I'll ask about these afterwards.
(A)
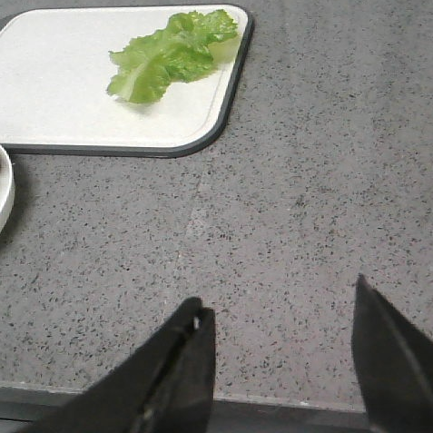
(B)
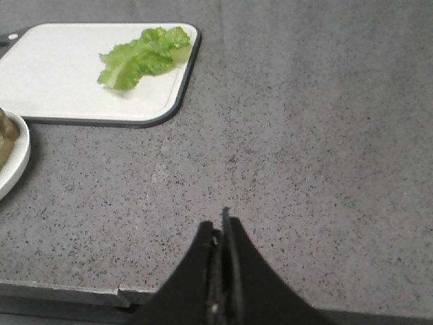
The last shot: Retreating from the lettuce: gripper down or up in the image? Down.
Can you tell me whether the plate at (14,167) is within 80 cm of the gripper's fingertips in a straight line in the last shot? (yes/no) Yes.
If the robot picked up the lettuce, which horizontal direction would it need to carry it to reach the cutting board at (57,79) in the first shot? Left.
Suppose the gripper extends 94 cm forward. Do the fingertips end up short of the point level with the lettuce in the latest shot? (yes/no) No.
